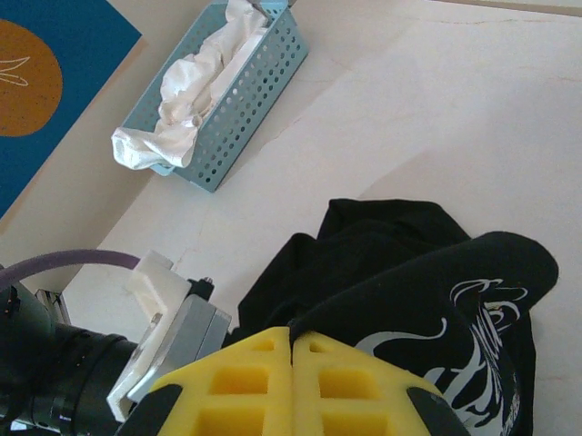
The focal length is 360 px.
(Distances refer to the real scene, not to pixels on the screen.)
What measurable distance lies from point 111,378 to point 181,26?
0.598 metres

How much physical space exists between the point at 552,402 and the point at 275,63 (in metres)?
0.481

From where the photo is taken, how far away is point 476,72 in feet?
1.261

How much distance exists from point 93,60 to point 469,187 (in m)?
0.572

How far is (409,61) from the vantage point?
438 millimetres

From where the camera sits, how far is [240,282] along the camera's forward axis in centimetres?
43.5

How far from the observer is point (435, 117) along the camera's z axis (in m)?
0.387

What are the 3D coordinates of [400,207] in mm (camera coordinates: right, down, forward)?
(108, -10, 347)

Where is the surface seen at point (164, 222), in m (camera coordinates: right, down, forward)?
(-0.197, 0.008, 0.561)

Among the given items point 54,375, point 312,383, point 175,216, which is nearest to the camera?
point 312,383

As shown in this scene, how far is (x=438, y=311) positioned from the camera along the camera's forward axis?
12.0 cm

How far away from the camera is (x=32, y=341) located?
0.178 m

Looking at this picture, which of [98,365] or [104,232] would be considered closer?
[98,365]

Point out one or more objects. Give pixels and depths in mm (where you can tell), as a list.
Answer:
- basket [255,104]: 510 mm
- t-shirt [409,263]

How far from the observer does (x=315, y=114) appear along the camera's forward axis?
0.485 m

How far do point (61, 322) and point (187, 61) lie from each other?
49.3 cm

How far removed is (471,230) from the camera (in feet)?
1.057

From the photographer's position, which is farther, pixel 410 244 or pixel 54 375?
pixel 410 244
